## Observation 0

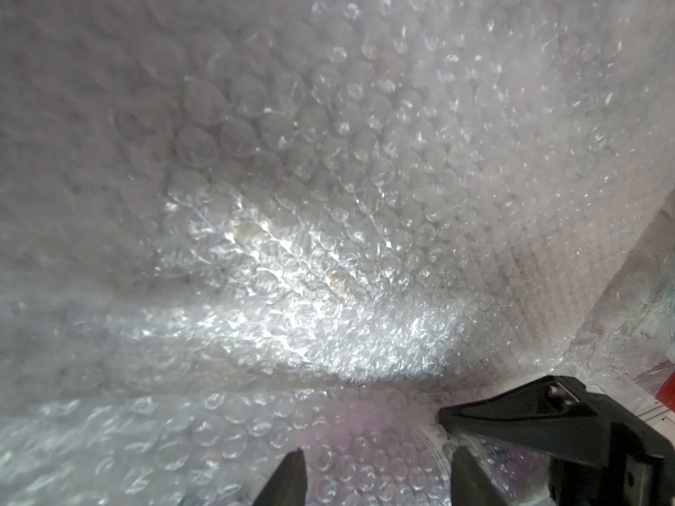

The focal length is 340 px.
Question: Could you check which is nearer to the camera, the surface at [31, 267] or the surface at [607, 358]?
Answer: The surface at [31, 267], I think.

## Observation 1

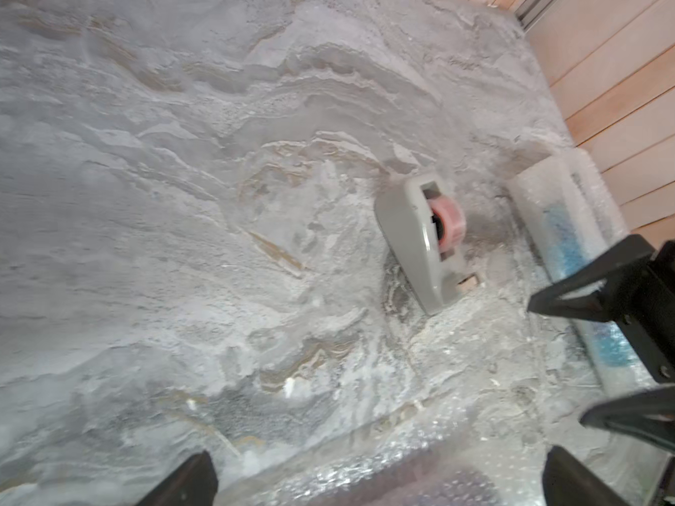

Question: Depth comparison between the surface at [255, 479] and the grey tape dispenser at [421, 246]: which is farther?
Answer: The grey tape dispenser at [421, 246] lies farther out.

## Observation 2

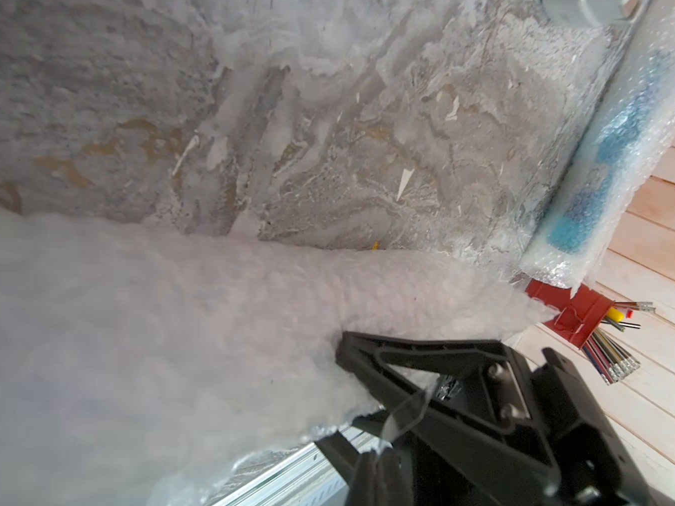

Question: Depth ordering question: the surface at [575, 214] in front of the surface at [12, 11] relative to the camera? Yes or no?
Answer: No

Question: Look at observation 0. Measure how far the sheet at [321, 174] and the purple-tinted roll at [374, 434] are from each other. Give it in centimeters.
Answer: Approximately 12.9 cm.

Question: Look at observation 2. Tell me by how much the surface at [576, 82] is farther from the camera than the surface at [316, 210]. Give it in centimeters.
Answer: The surface at [576, 82] is 11.4 cm farther back.

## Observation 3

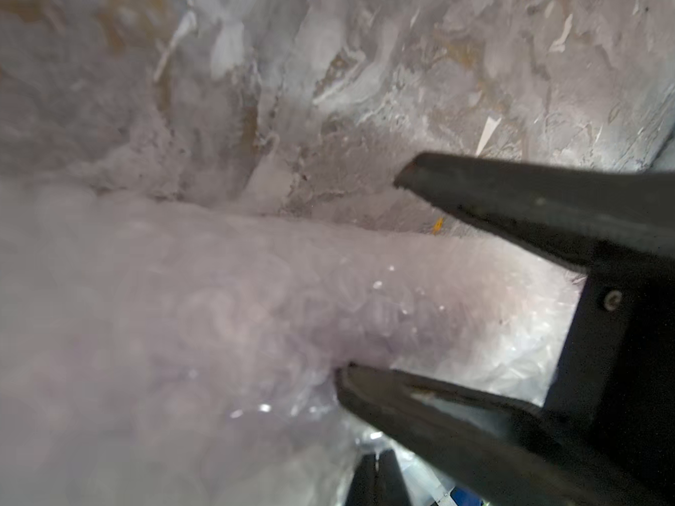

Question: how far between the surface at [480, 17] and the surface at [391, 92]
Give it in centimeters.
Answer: They're about 4.0 cm apart.

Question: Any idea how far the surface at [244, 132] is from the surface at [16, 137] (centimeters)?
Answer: Roughly 4.2 cm.

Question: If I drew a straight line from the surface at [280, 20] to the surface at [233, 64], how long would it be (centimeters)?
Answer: Somewhere around 1.5 cm.

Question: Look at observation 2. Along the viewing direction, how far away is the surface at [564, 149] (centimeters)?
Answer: The depth is 33.7 cm.

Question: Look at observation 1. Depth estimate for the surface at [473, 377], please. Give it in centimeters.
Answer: I'd say 31.2 cm.

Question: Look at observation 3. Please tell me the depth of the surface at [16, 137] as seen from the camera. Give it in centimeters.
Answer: It's about 7.2 cm away.

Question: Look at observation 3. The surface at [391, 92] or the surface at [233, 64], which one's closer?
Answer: The surface at [233, 64] is nearer.

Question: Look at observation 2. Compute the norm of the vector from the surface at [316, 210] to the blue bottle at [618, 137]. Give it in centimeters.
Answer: I get 36.1 cm.

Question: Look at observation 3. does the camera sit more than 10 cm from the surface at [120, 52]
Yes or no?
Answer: No

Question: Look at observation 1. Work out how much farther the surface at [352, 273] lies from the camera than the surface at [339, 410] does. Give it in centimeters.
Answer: Around 4.2 cm deeper.

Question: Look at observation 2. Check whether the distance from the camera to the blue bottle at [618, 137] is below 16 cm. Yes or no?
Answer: No

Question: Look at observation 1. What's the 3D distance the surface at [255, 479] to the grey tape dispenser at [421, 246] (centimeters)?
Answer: 20.3 cm or so.

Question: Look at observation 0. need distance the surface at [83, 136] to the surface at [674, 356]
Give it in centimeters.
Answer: About 55.0 cm, straight-line.

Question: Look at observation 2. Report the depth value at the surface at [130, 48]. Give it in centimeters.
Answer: Somewhere near 10.2 cm.

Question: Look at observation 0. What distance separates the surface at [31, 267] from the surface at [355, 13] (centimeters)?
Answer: roughly 10.5 cm

